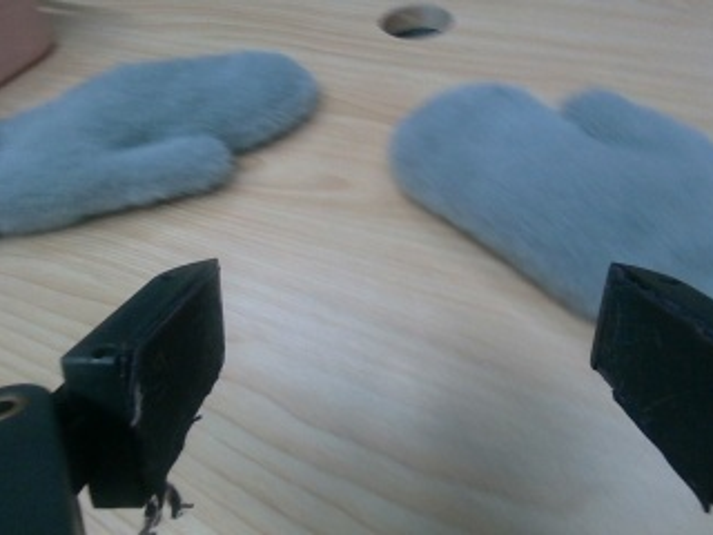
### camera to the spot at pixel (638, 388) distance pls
about 83 millimeters

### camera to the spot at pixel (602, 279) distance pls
about 167 millimeters

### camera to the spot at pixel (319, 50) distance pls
about 326 millimeters

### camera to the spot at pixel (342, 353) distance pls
about 184 millimeters

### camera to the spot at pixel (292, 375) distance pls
about 180 millimeters

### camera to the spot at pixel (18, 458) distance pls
about 52 millimeters

